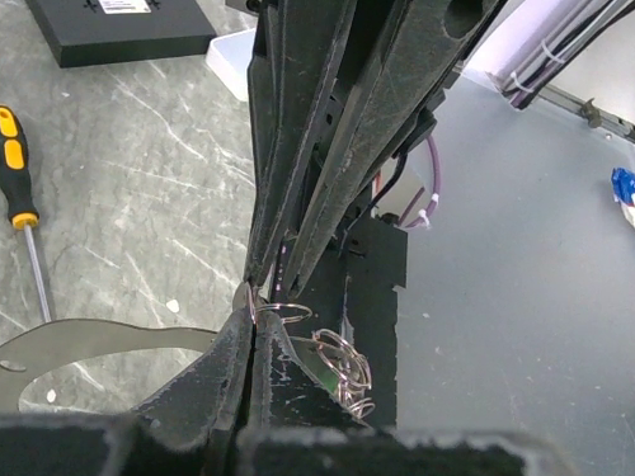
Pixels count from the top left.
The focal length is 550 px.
Input: Check if the spot at pixel (523, 401) is closer to camera than the spot at pixel (216, 29).
Output: yes
Input: Compare the spot at pixel (231, 338) with the spot at pixel (551, 291): which one is closer to the camera?
Output: the spot at pixel (231, 338)
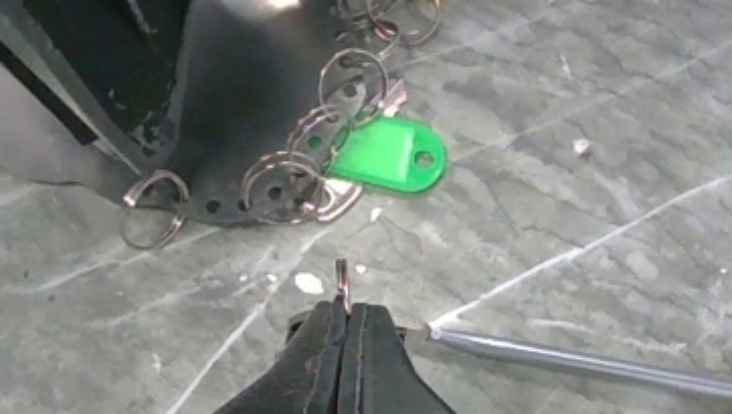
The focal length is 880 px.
Input: Check if the spot at pixel (116, 128) is closer to camera than the spot at pixel (480, 200).
Output: yes
